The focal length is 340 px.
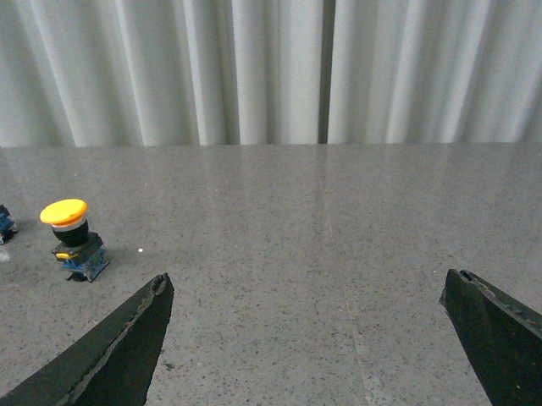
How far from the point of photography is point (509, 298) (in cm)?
8.3

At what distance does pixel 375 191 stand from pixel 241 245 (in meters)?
0.222

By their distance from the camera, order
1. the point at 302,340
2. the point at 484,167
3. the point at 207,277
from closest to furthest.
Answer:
the point at 302,340, the point at 207,277, the point at 484,167

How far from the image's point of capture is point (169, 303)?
0.326 ft

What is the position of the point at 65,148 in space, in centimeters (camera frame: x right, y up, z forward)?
(-40.6, 11.6, 66.0)

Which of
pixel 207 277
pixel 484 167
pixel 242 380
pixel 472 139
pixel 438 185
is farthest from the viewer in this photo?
pixel 472 139

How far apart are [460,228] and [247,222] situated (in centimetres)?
25.8

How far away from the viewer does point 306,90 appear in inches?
25.12

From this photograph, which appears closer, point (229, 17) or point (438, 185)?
point (438, 185)

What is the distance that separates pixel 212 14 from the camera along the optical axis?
59.7 cm

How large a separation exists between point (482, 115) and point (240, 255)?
1.941ft

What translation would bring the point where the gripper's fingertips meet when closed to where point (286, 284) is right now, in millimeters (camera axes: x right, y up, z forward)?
(7, -53, 226)

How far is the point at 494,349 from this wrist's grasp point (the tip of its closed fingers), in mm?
52

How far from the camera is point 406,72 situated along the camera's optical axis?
612mm

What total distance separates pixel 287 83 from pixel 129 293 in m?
0.487

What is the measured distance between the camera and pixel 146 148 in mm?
656

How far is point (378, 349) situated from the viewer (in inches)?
10.31

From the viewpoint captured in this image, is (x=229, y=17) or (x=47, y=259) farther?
(x=229, y=17)

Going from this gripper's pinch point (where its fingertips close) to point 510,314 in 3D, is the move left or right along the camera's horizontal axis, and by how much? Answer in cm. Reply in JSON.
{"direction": "right", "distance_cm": 4.6}

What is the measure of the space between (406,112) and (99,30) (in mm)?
602

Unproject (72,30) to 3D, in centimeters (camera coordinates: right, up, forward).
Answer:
(-36.0, 32.0, 60.5)

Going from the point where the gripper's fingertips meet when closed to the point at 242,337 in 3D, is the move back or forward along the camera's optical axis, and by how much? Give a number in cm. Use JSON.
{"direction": "forward", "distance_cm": 17.5}

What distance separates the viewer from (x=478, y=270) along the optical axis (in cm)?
33.9

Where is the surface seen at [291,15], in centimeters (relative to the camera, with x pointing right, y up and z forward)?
(3.5, 33.4, 58.3)

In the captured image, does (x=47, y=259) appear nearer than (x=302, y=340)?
No

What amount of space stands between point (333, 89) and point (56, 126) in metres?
0.590

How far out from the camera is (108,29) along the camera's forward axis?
0.619 m
